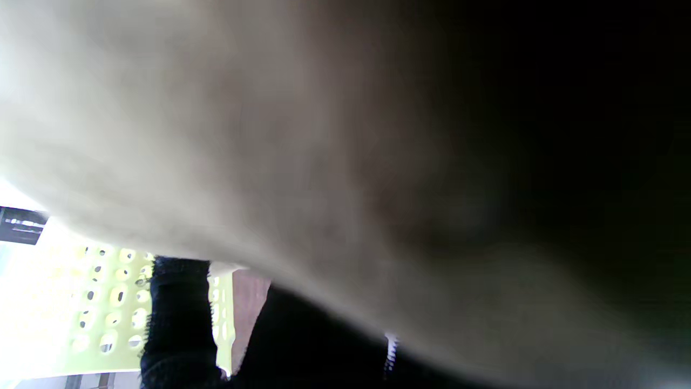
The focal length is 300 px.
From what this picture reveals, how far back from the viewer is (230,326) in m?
0.310

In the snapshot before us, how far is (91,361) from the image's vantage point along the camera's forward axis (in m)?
0.216

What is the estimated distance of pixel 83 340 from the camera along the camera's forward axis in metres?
0.221

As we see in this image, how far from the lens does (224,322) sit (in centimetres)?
29.9

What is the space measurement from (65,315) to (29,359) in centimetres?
3.5

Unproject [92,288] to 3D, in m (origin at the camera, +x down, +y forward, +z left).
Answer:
(0.073, 0.237, 0.199)

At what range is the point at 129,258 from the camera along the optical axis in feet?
0.831

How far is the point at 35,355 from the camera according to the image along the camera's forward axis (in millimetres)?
213

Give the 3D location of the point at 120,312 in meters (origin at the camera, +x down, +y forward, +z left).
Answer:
(0.091, 0.236, 0.175)

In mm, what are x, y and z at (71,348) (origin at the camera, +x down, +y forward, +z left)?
(112, 217, 199)

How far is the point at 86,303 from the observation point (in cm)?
23.1

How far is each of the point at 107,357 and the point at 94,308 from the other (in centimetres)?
3.9

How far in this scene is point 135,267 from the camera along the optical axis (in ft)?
0.826

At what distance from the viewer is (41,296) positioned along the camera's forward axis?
233mm
